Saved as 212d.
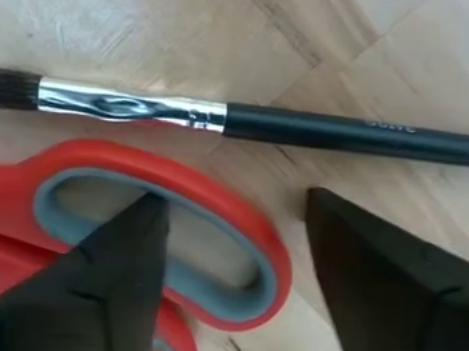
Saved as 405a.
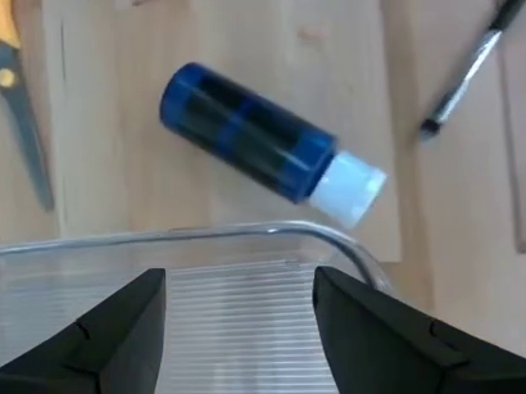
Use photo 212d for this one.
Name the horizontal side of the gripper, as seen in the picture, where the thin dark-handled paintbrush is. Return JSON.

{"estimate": "right"}

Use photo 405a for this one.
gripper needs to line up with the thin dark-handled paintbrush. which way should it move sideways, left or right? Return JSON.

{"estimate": "right"}

